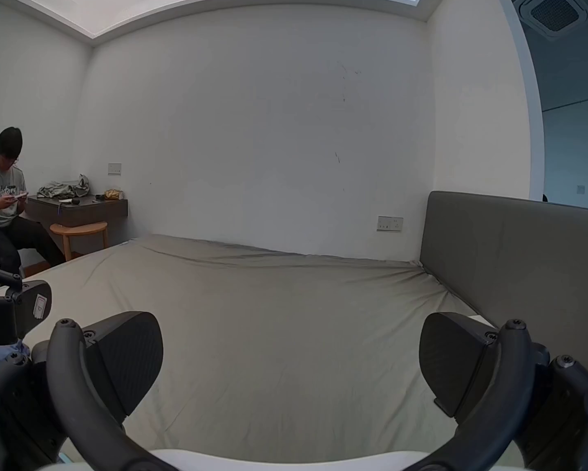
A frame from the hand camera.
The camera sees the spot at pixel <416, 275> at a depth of 125 cm.
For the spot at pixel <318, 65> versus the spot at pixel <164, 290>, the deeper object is the spot at pixel <318, 65>.
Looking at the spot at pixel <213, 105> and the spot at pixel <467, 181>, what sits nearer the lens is the spot at pixel <467, 181>.
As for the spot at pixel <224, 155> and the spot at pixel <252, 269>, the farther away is the spot at pixel <224, 155>.
